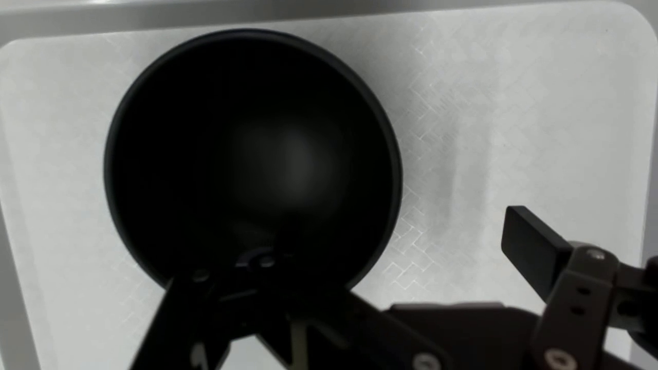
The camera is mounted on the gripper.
[request] I want to know how far the surface at column 256, row 37 is from the camera. Give it in millimetres. Just the number.
[reply] 143
[request] Is the separation between the surface at column 42, row 96 and the camera under 300 mm?
[reply] Yes.
[request] Is the surface at column 70, row 227 or is the surface at column 391, row 329 the farther one from the camera?
[reply] surface at column 70, row 227
[request] So how far away from us is the surface at column 105, row 110 in this picture? Give it in millimetres. Just the number.
[reply] 210
[request] Roughly how far is the surface at column 70, row 227 from the surface at column 391, row 329 in the actual scene? Give it in millimetres. Just the number.
[reply] 222
